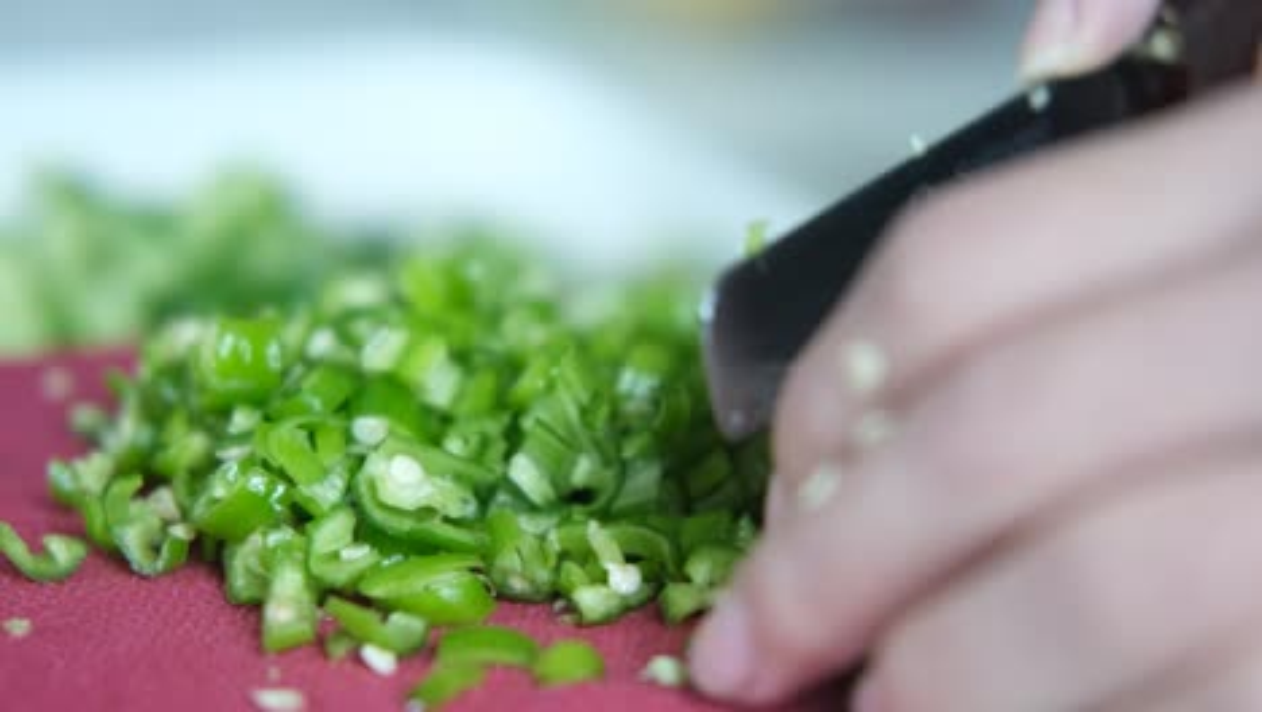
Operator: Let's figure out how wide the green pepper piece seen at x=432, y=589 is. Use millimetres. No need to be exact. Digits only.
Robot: 6
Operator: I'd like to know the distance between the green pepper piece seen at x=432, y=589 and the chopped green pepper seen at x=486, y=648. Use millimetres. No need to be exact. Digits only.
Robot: 12
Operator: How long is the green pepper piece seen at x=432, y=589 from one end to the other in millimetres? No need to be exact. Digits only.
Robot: 13
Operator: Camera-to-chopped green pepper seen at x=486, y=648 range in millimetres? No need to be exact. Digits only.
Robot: 262
